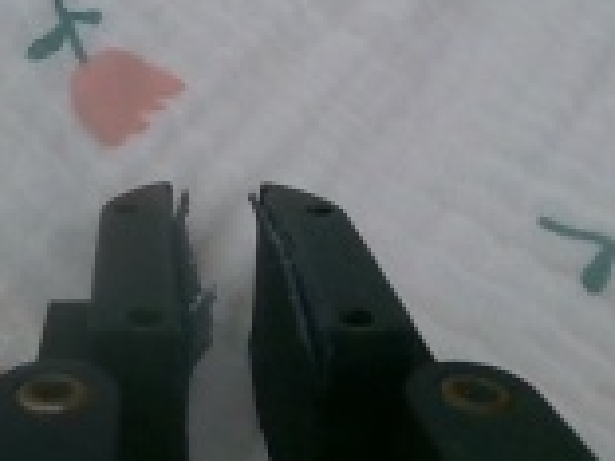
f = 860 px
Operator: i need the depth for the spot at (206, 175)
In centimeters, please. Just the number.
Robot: 12.5
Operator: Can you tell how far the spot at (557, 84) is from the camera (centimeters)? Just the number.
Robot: 14.7
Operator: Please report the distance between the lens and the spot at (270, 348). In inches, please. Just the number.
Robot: 3.5
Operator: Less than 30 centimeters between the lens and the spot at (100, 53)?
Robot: Yep.
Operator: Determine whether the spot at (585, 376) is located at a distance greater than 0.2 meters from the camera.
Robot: Nope.
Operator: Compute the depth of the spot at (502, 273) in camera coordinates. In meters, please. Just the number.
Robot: 0.109
